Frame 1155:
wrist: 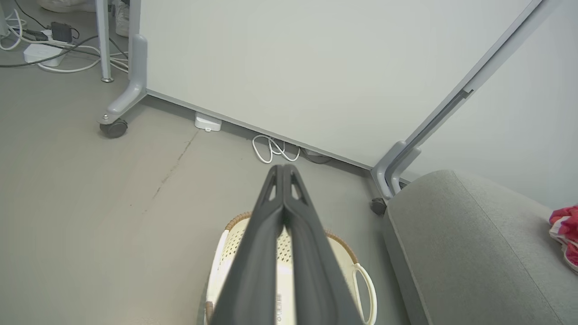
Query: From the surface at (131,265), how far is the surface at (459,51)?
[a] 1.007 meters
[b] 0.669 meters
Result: [a]
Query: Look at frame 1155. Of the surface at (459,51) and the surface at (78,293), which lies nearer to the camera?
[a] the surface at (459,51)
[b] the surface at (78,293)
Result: [b]
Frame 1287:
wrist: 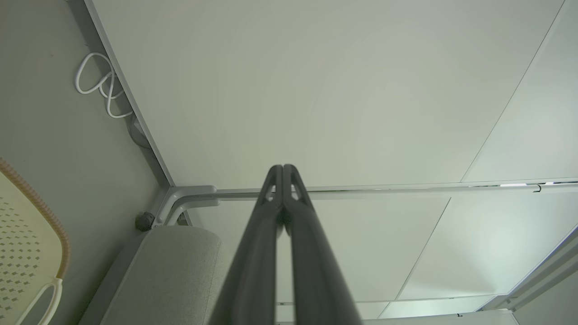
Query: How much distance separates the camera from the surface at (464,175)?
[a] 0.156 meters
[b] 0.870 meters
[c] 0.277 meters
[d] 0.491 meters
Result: [b]
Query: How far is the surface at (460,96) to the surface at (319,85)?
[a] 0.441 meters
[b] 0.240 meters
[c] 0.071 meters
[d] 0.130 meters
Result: [a]
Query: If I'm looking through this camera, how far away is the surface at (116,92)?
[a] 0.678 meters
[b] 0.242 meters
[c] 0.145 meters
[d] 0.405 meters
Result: [a]
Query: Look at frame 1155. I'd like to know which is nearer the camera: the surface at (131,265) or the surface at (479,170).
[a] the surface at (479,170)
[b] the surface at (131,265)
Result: [b]
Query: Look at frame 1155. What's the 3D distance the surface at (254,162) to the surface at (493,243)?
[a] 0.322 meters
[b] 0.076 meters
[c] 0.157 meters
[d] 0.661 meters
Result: [d]
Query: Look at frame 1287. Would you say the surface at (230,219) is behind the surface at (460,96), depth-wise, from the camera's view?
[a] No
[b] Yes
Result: [b]
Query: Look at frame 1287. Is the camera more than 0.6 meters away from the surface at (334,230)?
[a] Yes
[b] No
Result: [a]
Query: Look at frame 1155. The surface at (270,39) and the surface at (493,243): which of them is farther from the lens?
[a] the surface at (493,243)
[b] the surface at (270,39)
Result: [b]
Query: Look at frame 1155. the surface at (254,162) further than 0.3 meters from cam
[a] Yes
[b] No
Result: [a]
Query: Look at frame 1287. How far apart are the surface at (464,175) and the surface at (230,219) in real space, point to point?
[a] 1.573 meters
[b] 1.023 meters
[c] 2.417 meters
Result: [b]
